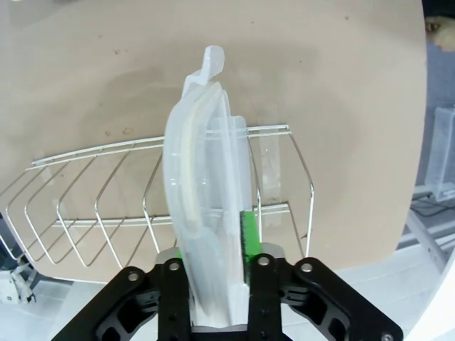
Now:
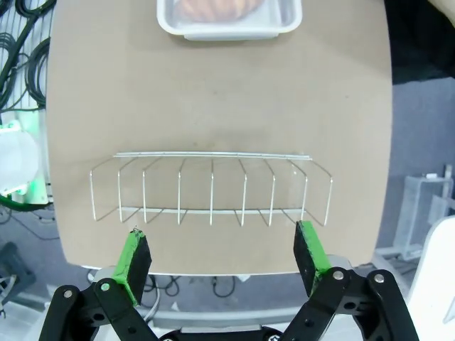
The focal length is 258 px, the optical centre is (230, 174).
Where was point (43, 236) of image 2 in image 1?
hidden
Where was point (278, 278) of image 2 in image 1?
hidden
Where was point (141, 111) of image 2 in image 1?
[41, 104]
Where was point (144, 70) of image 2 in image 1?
[33, 50]
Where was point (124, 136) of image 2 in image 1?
[34, 139]
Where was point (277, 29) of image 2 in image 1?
out of view
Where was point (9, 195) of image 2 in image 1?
out of view
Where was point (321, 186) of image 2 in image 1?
[315, 168]
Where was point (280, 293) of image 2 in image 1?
hidden
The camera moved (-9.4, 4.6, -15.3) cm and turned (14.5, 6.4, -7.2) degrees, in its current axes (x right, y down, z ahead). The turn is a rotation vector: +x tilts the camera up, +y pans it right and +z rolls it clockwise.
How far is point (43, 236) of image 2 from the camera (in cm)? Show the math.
Match in image 1: hidden, so can't triangulate
Depth ≈ 137.0 cm
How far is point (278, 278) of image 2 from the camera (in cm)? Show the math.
Match in image 1: hidden, so can't triangulate
Depth ≈ 147.5 cm
